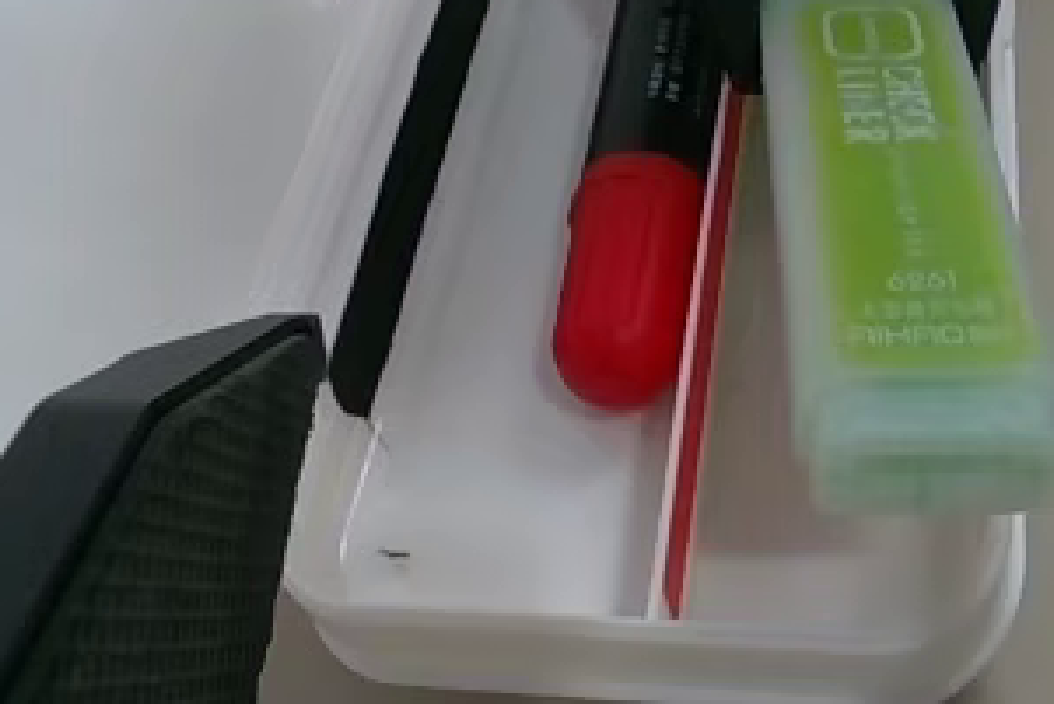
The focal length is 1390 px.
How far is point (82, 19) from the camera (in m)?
0.17
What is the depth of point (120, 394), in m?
0.08
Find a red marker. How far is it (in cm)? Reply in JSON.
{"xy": [639, 208], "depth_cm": 19.4}
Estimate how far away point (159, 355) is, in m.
0.09
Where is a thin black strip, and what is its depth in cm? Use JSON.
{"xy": [428, 120], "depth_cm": 21.8}
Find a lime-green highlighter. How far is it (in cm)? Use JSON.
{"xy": [926, 394], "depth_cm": 13.2}
